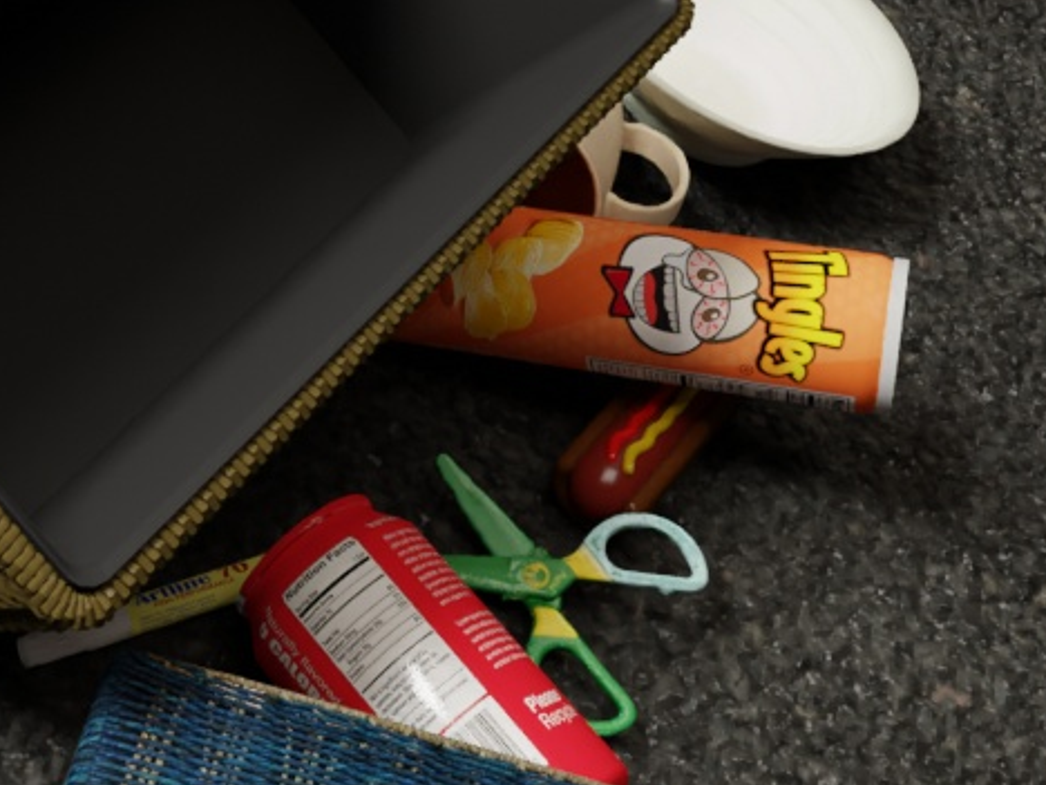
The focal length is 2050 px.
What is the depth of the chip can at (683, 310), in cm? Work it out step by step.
Edges: (405, 317), (896, 386)
Physical size parallel to the image plane ≈ 20.0 cm
Apparent size = √((896 - 405)² + (386 - 317)²) = 496 px
Distance from the camera = focal length · physical size / apparent size = 2050 · 20.0 / 496 = 82.7 cm
